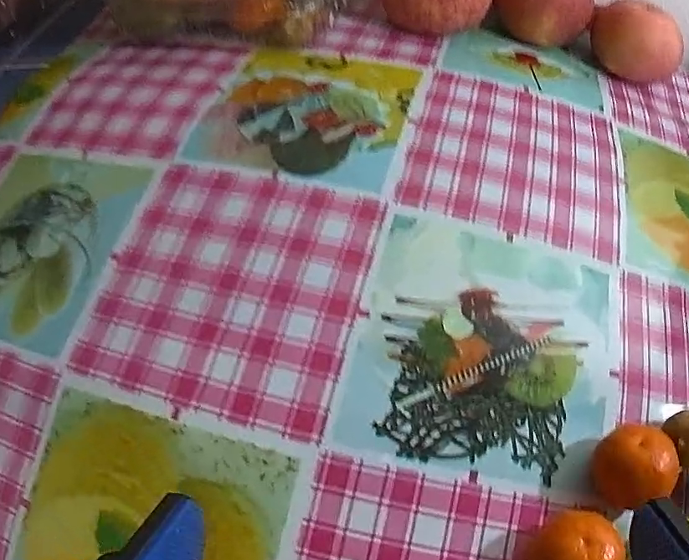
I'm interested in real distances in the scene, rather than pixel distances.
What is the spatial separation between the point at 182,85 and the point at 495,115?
199 mm

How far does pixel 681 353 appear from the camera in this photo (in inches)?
8.58

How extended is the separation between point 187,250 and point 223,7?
0.184m

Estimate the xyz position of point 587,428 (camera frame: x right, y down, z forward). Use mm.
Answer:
(106, 64, 200)

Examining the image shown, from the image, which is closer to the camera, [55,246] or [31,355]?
[31,355]

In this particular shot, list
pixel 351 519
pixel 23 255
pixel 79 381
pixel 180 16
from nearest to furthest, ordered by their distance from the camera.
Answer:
pixel 351 519, pixel 79 381, pixel 23 255, pixel 180 16

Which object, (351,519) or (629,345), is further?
(629,345)

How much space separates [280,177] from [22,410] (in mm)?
174

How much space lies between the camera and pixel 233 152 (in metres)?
0.276

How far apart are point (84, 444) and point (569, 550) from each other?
0.199 m

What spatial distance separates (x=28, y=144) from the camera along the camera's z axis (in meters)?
0.290

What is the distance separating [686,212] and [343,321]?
22.3 cm

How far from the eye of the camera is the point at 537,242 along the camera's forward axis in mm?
250

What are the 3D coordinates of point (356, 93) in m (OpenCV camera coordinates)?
(0.005, -0.115, 0.303)

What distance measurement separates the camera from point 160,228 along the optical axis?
0.252 meters

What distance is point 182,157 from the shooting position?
275mm

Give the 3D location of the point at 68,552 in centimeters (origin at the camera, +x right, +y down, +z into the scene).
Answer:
(-12.0, 10.7, 17.0)

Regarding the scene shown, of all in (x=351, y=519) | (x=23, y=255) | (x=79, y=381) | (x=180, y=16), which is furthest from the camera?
(x=180, y=16)

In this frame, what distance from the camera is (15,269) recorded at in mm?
241

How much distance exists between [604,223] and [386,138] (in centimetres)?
13.0

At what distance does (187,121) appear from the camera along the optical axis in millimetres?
290

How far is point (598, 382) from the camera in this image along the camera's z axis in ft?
0.690
